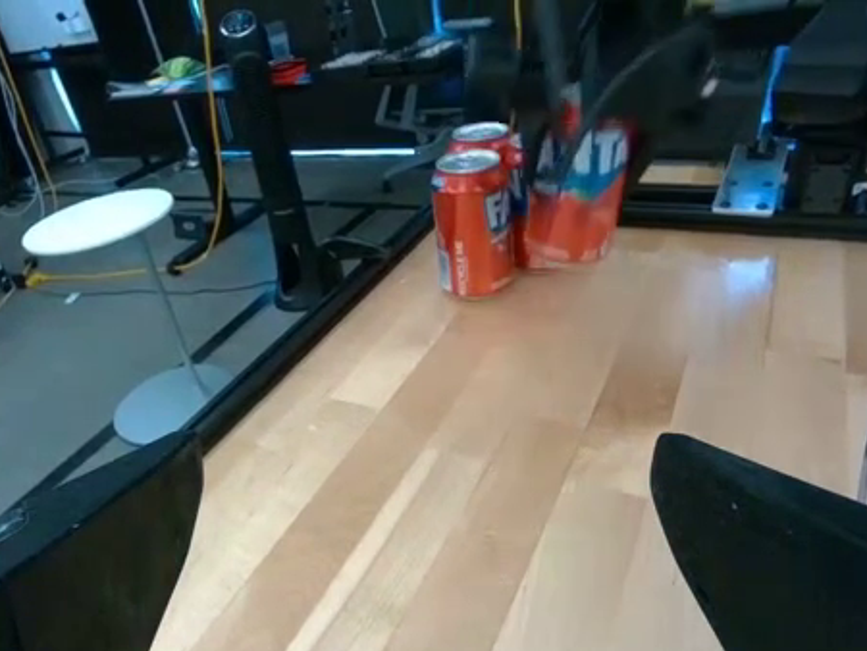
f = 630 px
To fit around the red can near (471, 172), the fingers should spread 6.1cm.
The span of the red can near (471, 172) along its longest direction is 12.7cm.
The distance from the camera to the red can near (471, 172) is 51.4cm.
